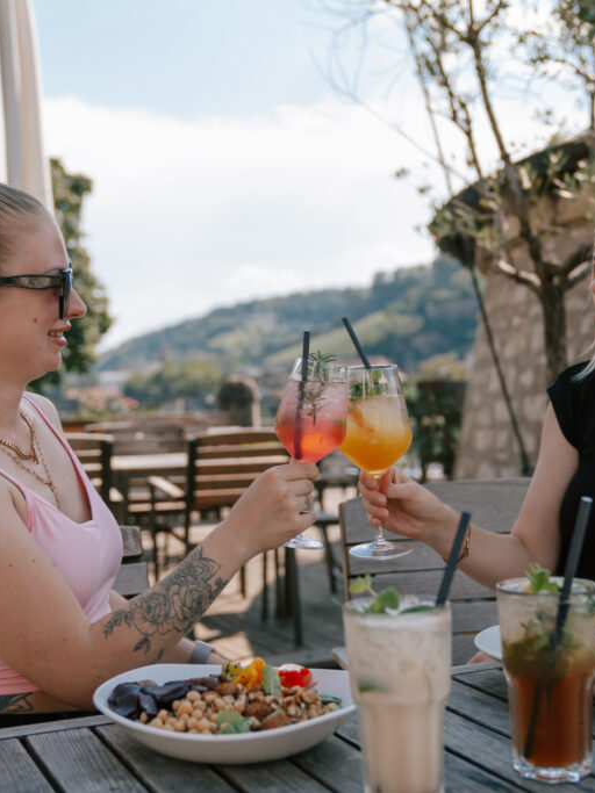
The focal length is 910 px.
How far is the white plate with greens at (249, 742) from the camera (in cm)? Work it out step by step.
Opposite edges: (95, 707), (355, 707)
Physical size ≈ 30.9 cm
Size in pixels = 355 − 95 = 260 px
Distance from the camera = focal length × physical size ÷ size in pixels = 910 × 30.9 ÷ 260 = 108.2 cm
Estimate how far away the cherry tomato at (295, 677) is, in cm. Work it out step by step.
Opposite edges: (278, 675), (312, 675)
Physical size ≈ 4.7 cm
Size in pixels = 312 − 278 = 34 px
Distance from the camera = focal length × physical size ÷ size in pixels = 910 × 4.7 ÷ 34 = 125.8 cm
